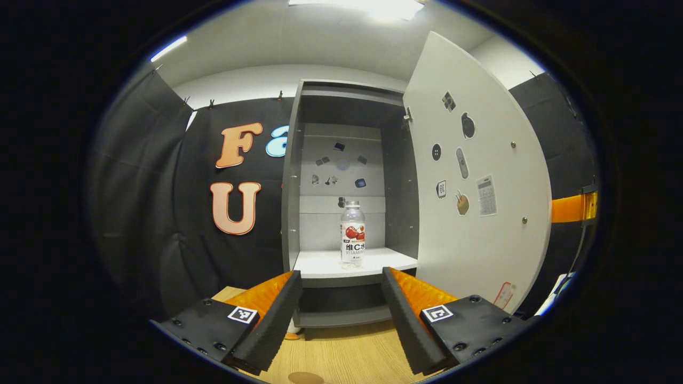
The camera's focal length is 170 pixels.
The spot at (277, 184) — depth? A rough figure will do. About 82 centimeters.
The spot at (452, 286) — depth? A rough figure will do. About 25 centimeters.
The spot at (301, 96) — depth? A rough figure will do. About 46 centimeters.
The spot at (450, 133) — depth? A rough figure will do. About 30 centimeters.
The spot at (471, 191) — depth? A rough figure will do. About 25 centimeters.
